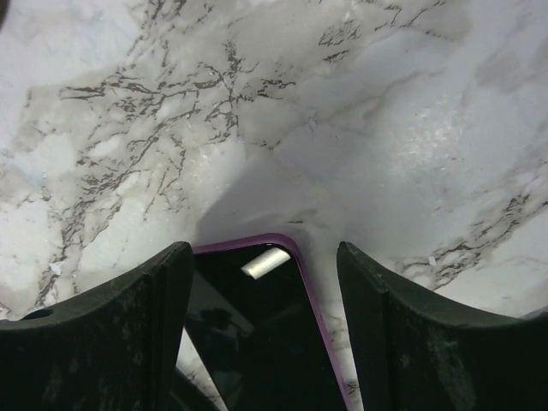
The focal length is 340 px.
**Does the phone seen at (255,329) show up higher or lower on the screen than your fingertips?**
lower

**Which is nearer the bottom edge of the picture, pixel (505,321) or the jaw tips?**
pixel (505,321)

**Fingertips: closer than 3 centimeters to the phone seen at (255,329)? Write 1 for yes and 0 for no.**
0

